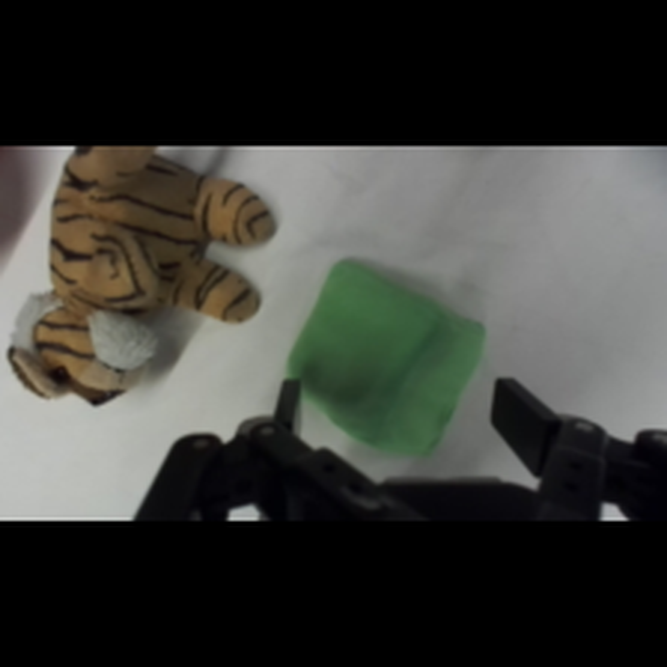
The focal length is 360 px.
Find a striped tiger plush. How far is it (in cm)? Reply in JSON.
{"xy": [102, 272], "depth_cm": 13.2}
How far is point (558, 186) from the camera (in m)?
0.197
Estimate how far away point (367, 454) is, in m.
0.219
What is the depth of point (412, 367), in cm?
18.9
